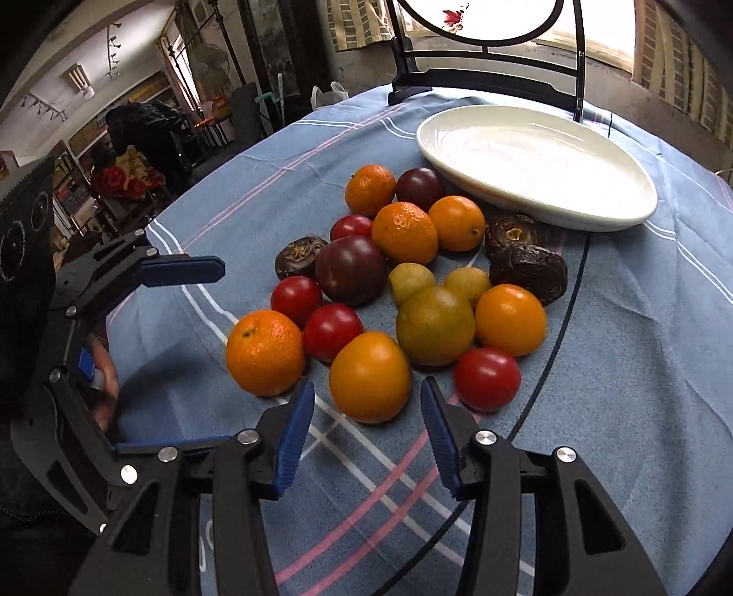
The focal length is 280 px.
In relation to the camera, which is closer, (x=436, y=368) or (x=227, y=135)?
(x=436, y=368)

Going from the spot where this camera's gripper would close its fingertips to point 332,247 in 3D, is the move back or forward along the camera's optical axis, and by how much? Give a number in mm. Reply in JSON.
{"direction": "forward", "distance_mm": 30}

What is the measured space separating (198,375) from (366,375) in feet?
0.398

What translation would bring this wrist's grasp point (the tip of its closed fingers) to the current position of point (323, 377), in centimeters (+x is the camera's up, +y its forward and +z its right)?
(0.2, 1.7, -2.5)

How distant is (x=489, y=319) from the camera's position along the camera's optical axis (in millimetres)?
123

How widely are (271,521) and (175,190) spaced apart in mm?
3265

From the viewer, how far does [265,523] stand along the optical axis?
0.335ft

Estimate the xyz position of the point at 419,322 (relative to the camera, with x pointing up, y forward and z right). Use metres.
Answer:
(-0.005, 0.122, 0.022)

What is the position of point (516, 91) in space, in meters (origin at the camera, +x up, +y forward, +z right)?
(0.378, 0.320, 0.254)

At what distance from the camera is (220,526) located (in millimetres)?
42

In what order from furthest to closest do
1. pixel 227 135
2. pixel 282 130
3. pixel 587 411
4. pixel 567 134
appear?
pixel 227 135 → pixel 282 130 → pixel 567 134 → pixel 587 411

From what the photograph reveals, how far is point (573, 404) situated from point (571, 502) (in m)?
0.084

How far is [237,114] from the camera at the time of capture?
153.7 centimetres

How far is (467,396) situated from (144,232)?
21.4 centimetres

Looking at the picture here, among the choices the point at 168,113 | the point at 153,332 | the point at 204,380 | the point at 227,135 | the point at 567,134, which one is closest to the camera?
the point at 204,380

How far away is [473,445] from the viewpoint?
72 millimetres

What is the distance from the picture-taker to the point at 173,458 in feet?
0.196

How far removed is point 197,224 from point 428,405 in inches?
13.18

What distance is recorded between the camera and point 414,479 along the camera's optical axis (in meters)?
0.107

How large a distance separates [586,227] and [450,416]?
0.165 metres

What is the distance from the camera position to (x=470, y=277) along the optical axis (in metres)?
0.143

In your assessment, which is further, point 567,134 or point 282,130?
point 282,130

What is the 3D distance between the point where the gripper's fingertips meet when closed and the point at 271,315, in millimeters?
63

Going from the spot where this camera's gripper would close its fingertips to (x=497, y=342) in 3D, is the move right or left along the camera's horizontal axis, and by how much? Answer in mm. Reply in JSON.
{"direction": "right", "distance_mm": 59}

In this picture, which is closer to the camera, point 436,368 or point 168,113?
point 436,368

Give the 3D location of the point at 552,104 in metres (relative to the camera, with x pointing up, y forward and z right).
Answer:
(0.345, 0.295, 0.305)

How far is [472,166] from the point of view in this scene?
233 mm
